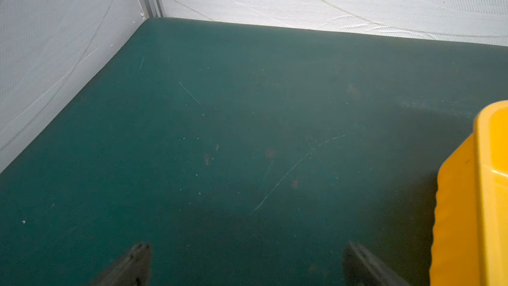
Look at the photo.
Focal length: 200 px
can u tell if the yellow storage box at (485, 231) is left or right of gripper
Right.
